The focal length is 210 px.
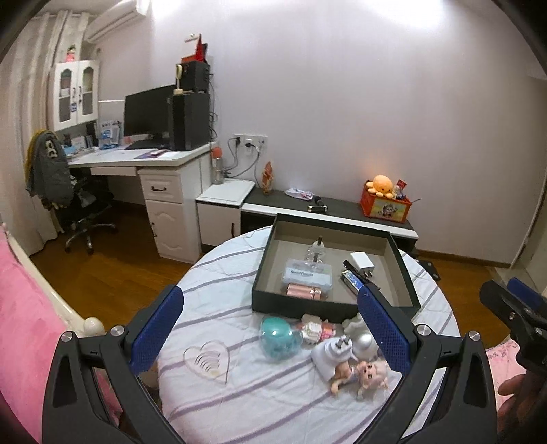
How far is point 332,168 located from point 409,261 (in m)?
1.09

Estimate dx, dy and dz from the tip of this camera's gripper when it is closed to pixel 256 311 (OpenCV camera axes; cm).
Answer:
(-1.9, 10.4, 18.7)

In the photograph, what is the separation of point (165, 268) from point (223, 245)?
1.08m

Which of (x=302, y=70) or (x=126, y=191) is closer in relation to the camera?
(x=302, y=70)

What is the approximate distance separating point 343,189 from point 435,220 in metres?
0.93

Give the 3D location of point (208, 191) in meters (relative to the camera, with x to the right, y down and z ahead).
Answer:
(-0.410, -0.230, 1.379)

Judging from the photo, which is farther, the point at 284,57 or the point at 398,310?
the point at 284,57

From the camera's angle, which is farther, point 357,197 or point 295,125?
point 357,197

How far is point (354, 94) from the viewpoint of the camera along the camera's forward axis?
1.11 metres

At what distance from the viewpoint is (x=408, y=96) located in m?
1.01

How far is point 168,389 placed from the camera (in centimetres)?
19.1

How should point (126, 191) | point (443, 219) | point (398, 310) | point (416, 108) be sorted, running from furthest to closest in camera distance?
1. point (126, 191)
2. point (443, 219)
3. point (416, 108)
4. point (398, 310)

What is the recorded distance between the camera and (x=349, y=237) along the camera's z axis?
476mm

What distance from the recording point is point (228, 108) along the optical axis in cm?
130.8

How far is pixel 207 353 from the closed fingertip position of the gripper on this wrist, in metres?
0.20

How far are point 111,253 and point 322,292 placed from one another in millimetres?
1689

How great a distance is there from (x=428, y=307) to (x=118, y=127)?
2357 millimetres

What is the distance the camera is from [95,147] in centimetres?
148.7

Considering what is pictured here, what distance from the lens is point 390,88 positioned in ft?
3.36

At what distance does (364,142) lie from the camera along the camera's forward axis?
1.27 meters

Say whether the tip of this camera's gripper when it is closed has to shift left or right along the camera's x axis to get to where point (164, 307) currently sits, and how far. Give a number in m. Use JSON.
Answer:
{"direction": "left", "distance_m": 0.048}

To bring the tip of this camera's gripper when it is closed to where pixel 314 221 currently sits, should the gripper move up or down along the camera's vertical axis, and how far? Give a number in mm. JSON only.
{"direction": "up", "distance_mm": 42}

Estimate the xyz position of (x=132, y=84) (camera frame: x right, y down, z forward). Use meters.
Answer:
(-1.205, -1.248, 1.263)

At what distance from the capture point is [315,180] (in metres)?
1.47

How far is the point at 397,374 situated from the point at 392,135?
57.61 inches

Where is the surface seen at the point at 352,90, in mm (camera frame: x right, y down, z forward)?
(552, -886, 1103)

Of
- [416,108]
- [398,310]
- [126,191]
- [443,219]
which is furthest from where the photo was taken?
[126,191]
